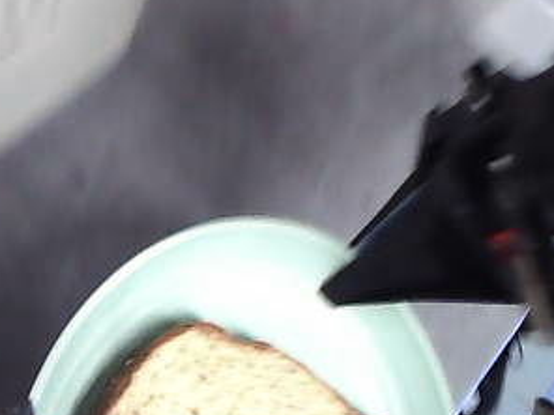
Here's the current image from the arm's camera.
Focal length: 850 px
Query: From the camera, how far is the spot at pixel (493, 326)? No need to be exact.
Result: 542 millimeters from the camera.
Query: Tell me how far into the scene the spot at pixel (55, 292) sits, measured from the camera. No need to be exact.
Result: The spot at pixel (55, 292) sits about 445 millimeters away.
Query: What's farther from the viewpoint: the spot at pixel (487, 118) or the spot at pixel (19, 77)?
Result: The spot at pixel (19, 77) is further.
Query: What's the range from the camera to the spot at pixel (259, 114)? No need to be exact.
Result: Approximately 538 millimeters.
Query: Camera distance of the spot at pixel (17, 143)? No need to be exact.
Result: Maybe 469 millimeters.
Query: Compute the depth of the spot at pixel (283, 335) in camera coordinates. No need to be exact.
Result: 328 millimeters from the camera.
